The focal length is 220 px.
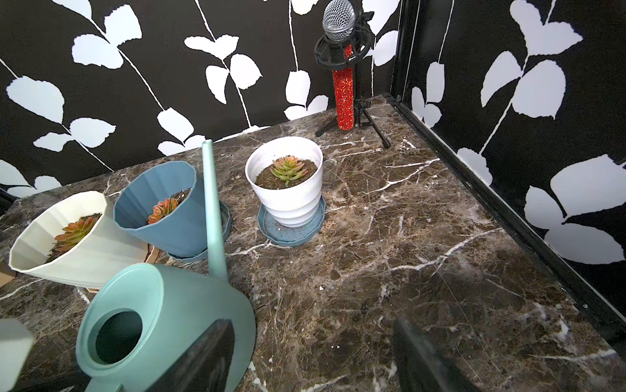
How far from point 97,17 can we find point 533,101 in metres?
0.818

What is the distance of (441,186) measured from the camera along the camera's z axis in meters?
0.435

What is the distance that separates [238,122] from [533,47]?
0.649 m

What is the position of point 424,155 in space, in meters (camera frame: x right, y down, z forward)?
(0.256, -0.094, 0.489)

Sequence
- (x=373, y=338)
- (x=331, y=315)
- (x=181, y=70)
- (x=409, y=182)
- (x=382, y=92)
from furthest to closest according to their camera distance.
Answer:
(x=382, y=92) > (x=181, y=70) > (x=409, y=182) > (x=331, y=315) > (x=373, y=338)

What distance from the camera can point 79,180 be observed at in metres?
0.661

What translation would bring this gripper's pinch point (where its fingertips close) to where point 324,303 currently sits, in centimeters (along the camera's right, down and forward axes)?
(2.2, 9.6, 24.4)

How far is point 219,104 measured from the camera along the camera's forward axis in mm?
615

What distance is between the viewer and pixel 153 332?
7.36 inches

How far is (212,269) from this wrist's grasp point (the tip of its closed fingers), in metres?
0.230

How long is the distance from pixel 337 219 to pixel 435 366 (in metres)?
0.362

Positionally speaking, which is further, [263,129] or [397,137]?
[263,129]

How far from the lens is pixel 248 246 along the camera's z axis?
1.373 ft

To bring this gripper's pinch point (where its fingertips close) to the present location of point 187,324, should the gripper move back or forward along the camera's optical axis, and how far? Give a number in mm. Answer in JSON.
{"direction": "forward", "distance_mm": 118}

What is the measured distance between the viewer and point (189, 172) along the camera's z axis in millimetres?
403

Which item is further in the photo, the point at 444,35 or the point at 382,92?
the point at 382,92

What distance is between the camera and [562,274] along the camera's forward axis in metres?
0.344

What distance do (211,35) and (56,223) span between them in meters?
0.464

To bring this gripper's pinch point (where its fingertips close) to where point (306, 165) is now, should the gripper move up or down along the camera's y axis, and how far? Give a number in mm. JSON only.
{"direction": "up", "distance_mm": 111}

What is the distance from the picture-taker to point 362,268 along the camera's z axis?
363 millimetres

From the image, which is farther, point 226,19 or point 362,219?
point 226,19

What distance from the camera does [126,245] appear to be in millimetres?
379

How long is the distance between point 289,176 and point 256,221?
0.433ft

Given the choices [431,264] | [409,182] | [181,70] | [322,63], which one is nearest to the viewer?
[431,264]

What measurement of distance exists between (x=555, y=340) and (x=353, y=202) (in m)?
0.320

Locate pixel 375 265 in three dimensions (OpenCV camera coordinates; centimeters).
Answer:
(10.9, 9.9, 36.1)

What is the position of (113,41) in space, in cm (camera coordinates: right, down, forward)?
(-42.2, -32.1, 47.1)
